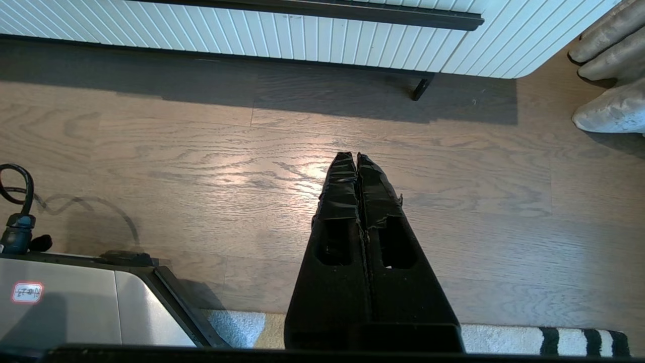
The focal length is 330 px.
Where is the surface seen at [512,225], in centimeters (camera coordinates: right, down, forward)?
(37.2, 8.4, 63.1)

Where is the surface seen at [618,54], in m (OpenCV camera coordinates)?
(0.578, -0.250, 0.626)

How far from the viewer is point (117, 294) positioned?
1.193 feet

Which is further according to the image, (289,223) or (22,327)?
(289,223)

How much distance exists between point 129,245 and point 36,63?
43.8 cm

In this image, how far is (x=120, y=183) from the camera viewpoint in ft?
2.06

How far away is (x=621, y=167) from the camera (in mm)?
665

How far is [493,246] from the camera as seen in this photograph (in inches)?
24.46

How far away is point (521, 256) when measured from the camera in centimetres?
62.0

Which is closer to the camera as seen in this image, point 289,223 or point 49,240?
point 49,240

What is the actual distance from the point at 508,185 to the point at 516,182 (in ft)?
0.06

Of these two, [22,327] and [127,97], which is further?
[127,97]

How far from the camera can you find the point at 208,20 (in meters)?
0.47

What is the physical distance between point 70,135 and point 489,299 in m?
0.88

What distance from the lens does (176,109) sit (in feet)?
2.16

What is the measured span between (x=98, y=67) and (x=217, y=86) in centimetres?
25.5

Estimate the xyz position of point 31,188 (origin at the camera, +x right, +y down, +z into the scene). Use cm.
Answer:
(-40.4, 0.8, 44.2)

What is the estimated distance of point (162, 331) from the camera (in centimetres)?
35.8

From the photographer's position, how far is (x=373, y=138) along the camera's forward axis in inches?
25.83

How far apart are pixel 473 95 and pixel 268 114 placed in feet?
1.42

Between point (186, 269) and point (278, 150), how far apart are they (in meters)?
0.28
